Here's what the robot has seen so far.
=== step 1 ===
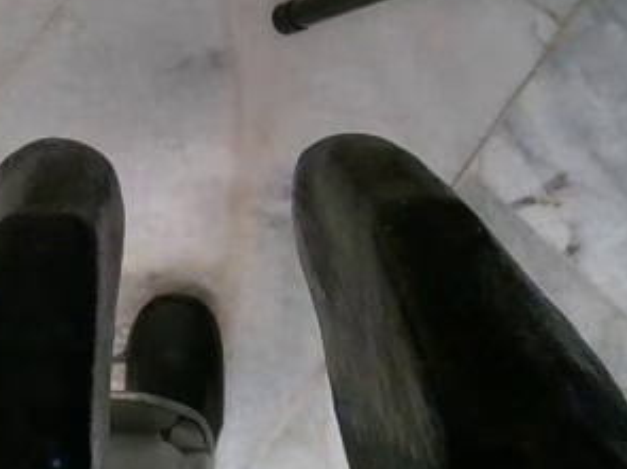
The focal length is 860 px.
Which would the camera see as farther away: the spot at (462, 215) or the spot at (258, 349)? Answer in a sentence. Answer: From the camera's viewpoint, the farther of the spot at (462, 215) and the spot at (258, 349) is the spot at (258, 349).
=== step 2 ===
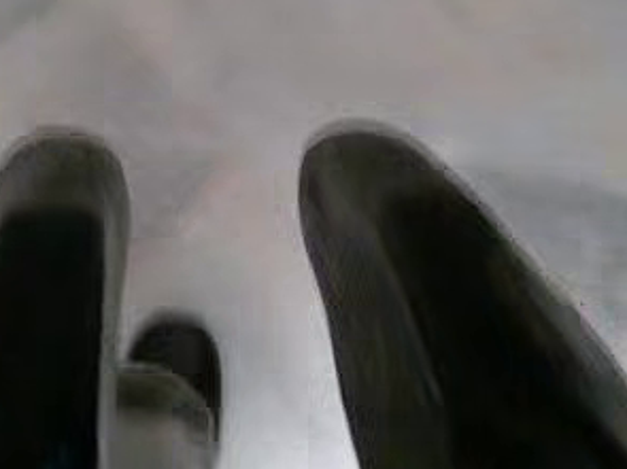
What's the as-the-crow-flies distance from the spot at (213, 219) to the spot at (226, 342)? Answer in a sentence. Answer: Measured point to point, the spot at (213, 219) and the spot at (226, 342) are 8.9 centimeters apart.
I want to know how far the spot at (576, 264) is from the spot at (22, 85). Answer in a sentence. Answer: The vector from the spot at (576, 264) to the spot at (22, 85) has a length of 42.2 centimeters.
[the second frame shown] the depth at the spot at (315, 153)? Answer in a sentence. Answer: Relative to the camera, the spot at (315, 153) sits at a depth of 9.9 centimeters.
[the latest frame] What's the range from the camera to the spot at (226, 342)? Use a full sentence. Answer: The camera's distance to the spot at (226, 342) comes out to 63.5 centimeters.
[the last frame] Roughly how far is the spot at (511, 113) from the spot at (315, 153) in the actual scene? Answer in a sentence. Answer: Between the spot at (511, 113) and the spot at (315, 153), the distance is 56.6 centimeters.
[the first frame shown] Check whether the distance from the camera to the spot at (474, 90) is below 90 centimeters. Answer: yes
